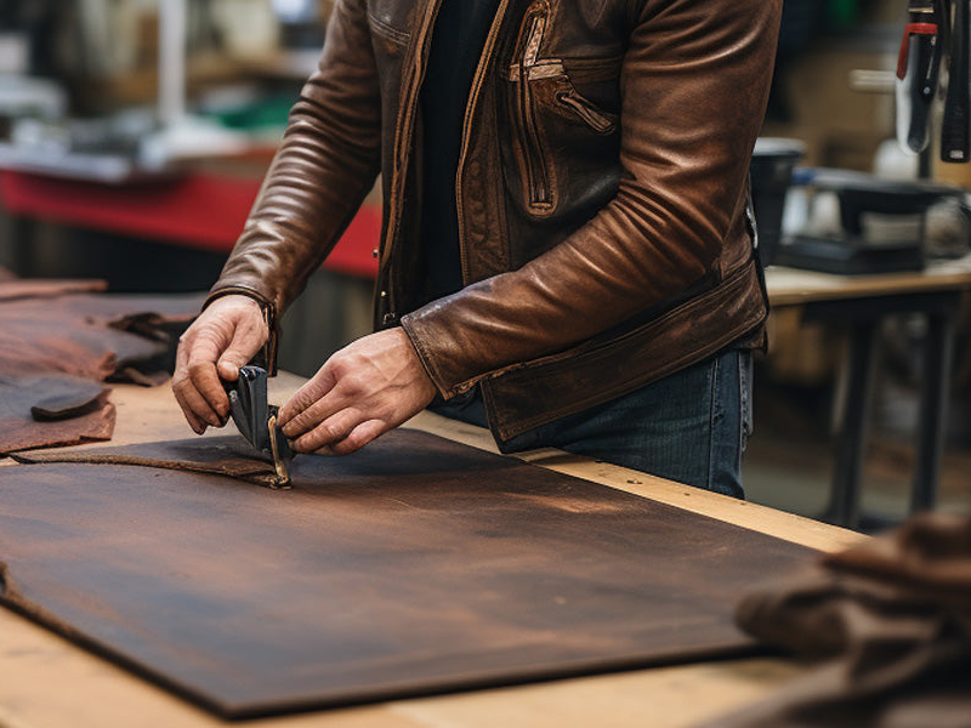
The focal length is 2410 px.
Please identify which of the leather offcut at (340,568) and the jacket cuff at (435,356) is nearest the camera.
the leather offcut
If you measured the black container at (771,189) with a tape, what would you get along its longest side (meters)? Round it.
0.2 meters
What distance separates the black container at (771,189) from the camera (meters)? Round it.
4.2 meters
